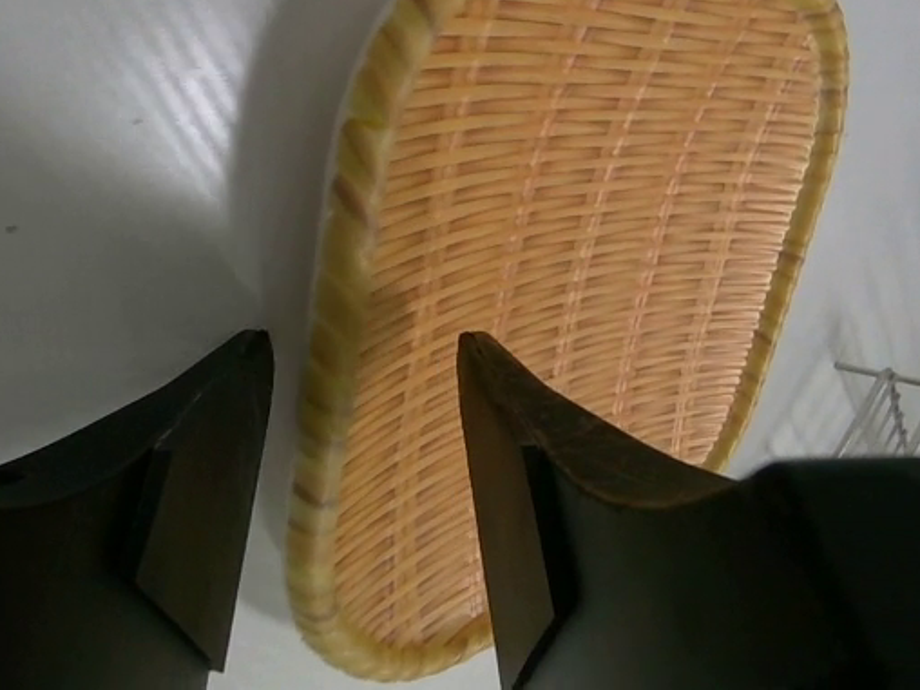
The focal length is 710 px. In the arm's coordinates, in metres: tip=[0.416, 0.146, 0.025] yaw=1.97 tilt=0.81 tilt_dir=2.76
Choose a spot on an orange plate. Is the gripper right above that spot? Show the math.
Orange plate: at (580, 272)
Spot straight below the gripper: (359, 342)
Offset right in the picture ≈ 0.073 m
Offset up in the picture ≈ -0.002 m
Picture right, in the arm's axes = (cos(yaw), sin(yaw)) = (cos(1.97), sin(1.97)) = (-0.389, 0.921)
Picture up, in the arm's axes = (-sin(yaw), cos(yaw)) = (-0.921, -0.389)
Move = offset right × picture right + offset up × picture up = 0.073 × (-0.389, 0.921) + (-0.002) × (-0.921, -0.389) = (-0.027, 0.068) m
Goal = tip + move = (0.416, 0.146) + (-0.027, 0.068) = (0.389, 0.214) m
Length of the move = √((-0.027)² + 0.068²) = 0.073 m
Lined up (within 0.02 m)? 0.073 ≥ 0.02, so no
